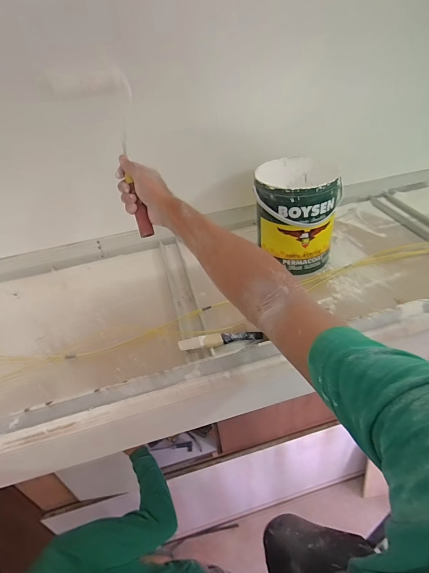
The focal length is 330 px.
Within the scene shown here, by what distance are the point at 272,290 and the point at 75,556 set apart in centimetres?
88.8

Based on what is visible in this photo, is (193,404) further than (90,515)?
No

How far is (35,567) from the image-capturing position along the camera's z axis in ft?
2.59

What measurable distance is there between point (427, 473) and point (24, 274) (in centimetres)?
88.5

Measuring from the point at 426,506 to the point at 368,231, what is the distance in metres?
0.72

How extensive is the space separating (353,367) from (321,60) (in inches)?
28.29

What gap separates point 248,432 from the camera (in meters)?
1.57

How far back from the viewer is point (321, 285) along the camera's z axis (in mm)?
696

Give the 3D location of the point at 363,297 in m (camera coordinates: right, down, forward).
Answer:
(0.295, 0.023, 0.655)

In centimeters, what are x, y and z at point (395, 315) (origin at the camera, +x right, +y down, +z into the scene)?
(28.5, 4.6, 52.2)

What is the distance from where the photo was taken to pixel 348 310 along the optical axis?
24.75 inches

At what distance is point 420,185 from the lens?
92.0 centimetres

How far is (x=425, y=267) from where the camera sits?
705mm

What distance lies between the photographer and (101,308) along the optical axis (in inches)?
28.36

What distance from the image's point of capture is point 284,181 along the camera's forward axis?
0.76 m

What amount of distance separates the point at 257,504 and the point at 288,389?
1746 millimetres

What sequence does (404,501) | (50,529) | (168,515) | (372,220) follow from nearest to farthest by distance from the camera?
(404,501), (372,220), (168,515), (50,529)

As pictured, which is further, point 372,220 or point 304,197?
point 372,220

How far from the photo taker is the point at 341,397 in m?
0.28

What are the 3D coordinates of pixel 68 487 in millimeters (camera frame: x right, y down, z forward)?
(-625, 861, 1424)

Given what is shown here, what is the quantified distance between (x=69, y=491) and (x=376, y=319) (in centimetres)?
150.6

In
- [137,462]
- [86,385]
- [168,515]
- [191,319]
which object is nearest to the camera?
[86,385]

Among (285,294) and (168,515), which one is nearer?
(285,294)
